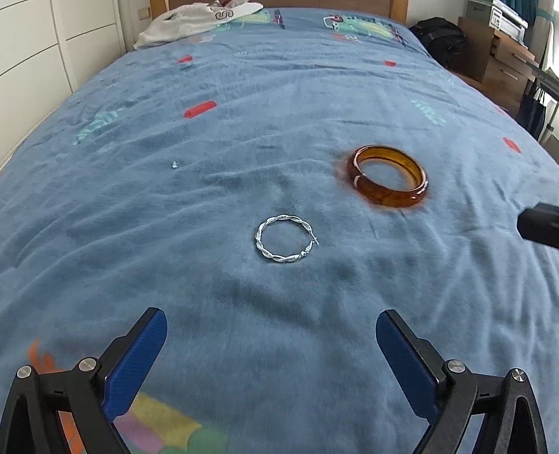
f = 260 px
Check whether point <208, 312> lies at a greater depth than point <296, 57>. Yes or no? No
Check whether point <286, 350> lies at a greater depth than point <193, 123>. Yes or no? No
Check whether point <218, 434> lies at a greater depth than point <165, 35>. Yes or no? No
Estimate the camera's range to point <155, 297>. Approx. 142 millimetres
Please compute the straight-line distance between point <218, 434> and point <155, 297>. Approx. 90 millimetres
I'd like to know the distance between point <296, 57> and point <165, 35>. Approx. 780 millimetres
